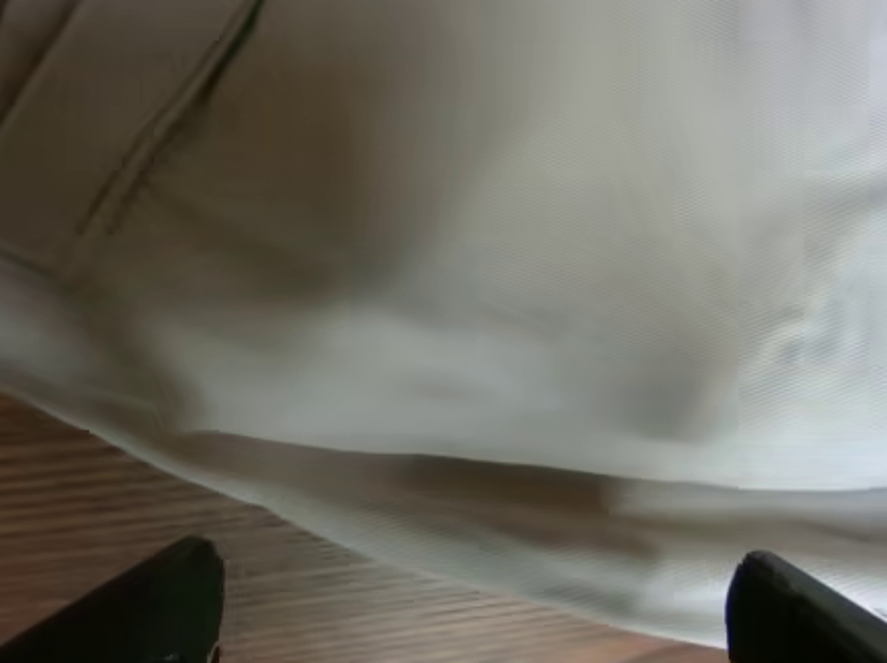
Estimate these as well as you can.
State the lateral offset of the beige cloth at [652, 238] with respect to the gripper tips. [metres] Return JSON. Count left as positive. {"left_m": -0.036}
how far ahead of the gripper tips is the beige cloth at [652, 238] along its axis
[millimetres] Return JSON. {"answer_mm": 60}
